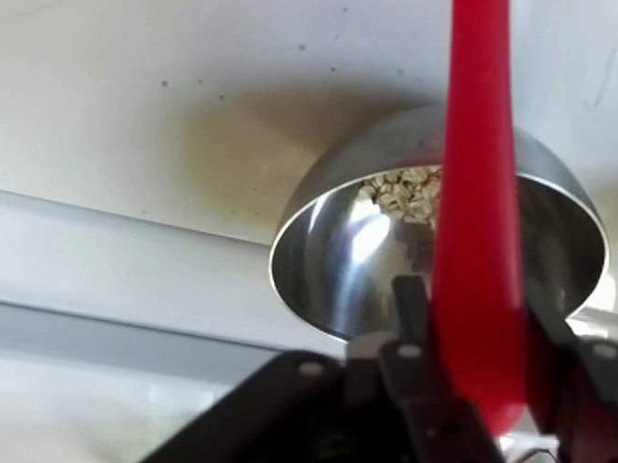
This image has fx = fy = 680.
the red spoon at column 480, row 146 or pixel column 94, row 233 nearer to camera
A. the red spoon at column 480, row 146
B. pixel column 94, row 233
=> A
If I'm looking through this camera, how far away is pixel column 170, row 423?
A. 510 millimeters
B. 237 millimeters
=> A
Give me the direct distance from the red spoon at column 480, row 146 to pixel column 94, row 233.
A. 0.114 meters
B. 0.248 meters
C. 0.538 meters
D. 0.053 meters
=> B
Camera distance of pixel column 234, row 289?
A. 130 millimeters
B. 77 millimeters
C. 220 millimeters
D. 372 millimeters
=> D
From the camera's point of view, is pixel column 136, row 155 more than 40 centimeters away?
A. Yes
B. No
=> B
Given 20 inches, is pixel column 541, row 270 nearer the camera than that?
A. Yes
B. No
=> A
